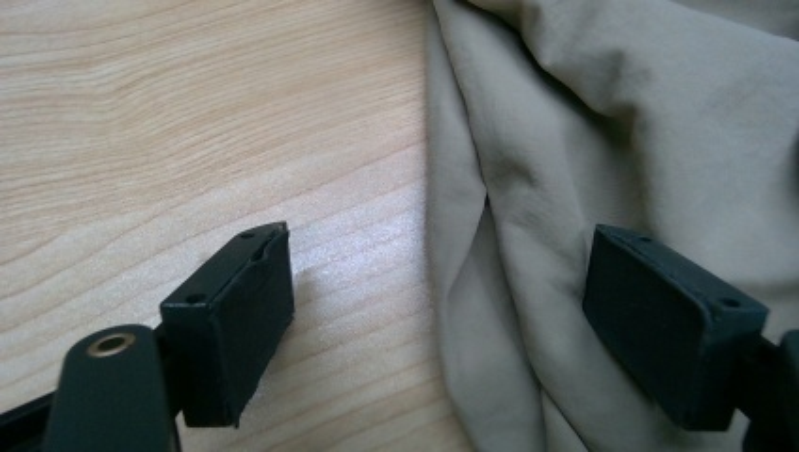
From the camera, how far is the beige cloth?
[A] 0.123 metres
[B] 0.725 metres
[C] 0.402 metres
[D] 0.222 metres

A

